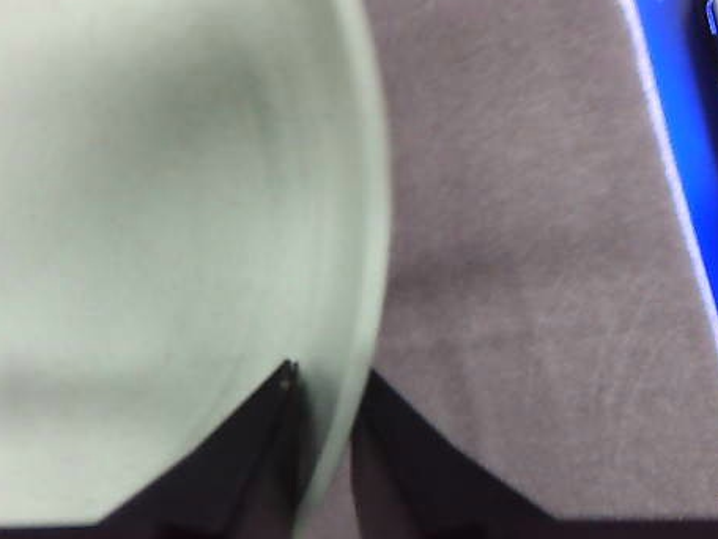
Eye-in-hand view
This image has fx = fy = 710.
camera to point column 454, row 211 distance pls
12 inches
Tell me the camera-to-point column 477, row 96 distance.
12 inches
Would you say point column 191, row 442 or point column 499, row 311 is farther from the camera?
Point column 499, row 311
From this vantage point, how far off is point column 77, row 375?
6 inches
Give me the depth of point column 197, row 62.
6 inches
